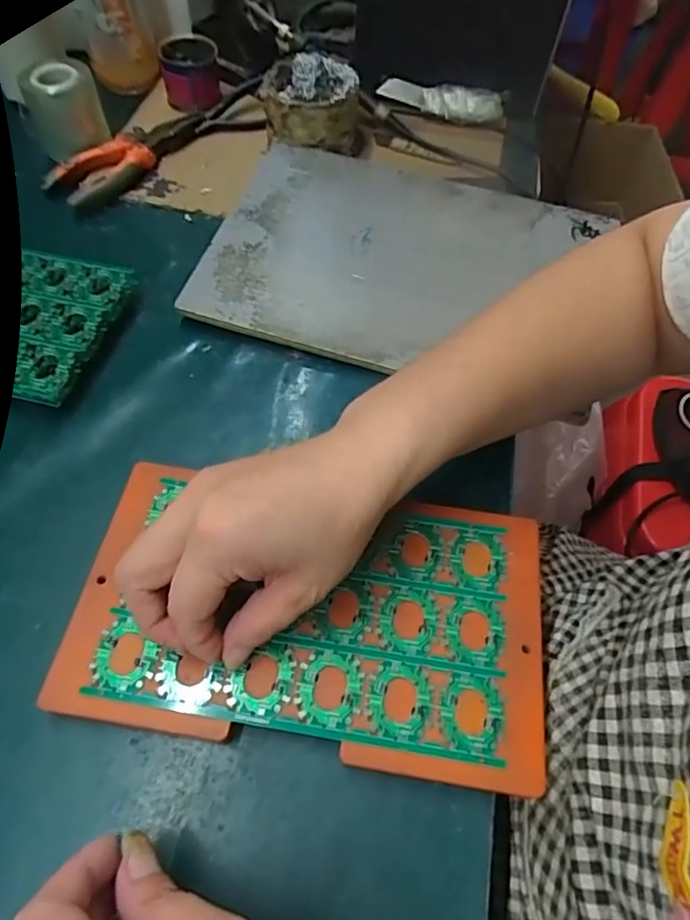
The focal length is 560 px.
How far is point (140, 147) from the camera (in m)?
0.496
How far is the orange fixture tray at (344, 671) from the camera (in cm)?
29.7
